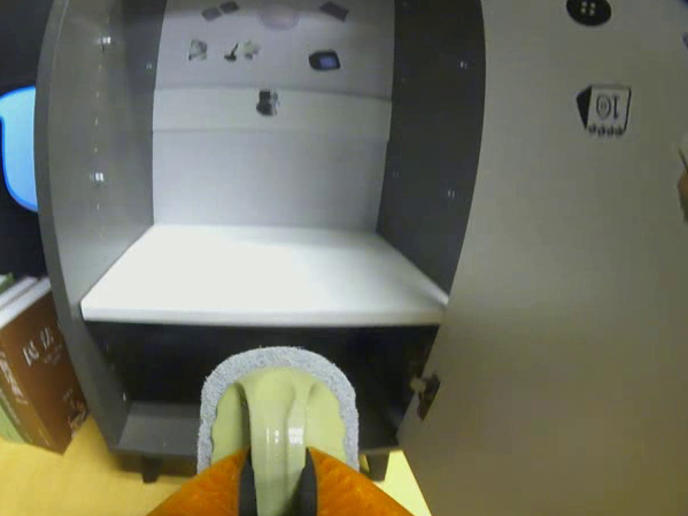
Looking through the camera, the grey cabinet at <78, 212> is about 26.0 centimeters away.
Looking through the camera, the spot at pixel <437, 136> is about 40.2 centimeters away.
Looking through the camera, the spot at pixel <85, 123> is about 25.2 centimeters away.
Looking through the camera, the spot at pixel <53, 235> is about 22.3 centimeters away.
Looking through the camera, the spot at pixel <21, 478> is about 27.9 centimeters away.
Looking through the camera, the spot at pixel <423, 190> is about 44.4 centimeters away.
